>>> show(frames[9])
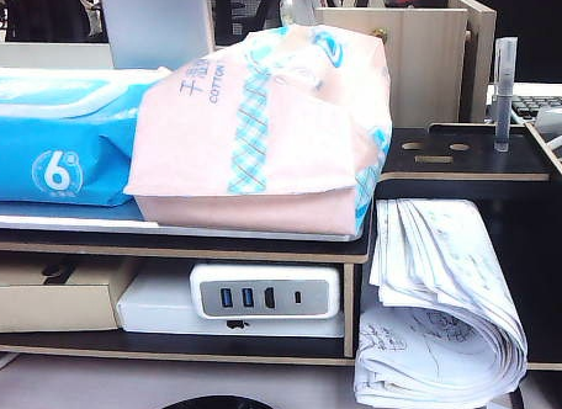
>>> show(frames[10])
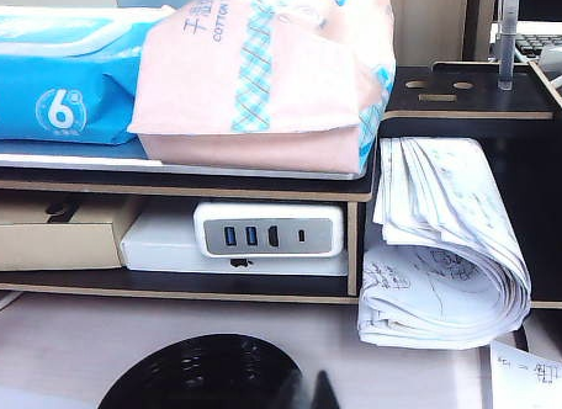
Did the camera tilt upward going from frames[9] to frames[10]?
no
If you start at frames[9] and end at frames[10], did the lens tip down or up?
down
